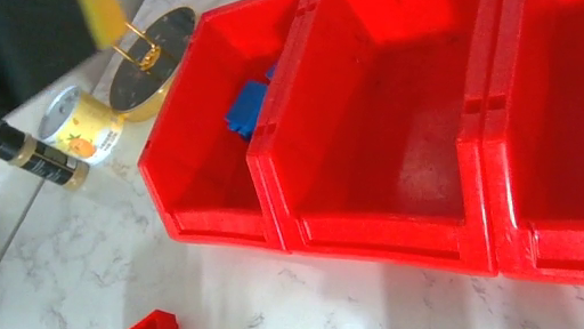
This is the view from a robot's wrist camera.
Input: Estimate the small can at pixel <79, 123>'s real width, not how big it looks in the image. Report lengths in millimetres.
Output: 94 millimeters.
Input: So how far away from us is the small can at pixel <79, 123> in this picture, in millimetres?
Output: 502 millimeters.
